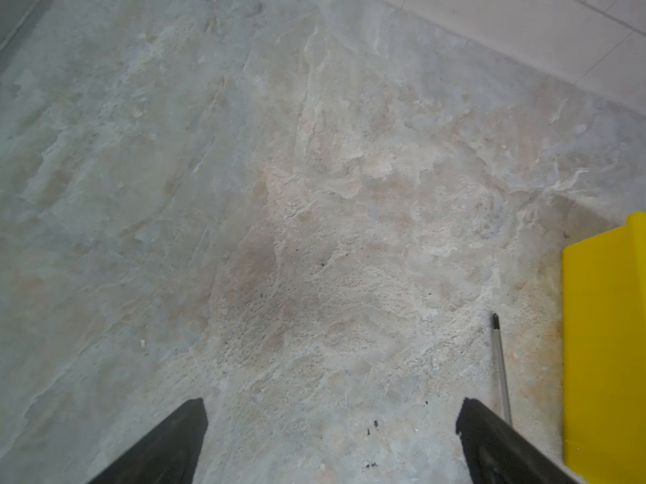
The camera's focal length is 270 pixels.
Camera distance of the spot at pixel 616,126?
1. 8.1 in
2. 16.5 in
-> 2
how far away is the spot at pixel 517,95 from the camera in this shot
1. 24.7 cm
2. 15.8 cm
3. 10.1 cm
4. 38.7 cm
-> 4
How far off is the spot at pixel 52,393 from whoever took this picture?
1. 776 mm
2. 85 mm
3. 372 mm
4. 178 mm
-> 4
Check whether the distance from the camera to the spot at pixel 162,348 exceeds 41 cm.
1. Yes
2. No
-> 2
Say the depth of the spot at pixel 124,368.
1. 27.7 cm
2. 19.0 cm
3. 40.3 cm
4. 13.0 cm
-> 2
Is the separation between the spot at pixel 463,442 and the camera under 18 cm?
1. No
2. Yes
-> 2
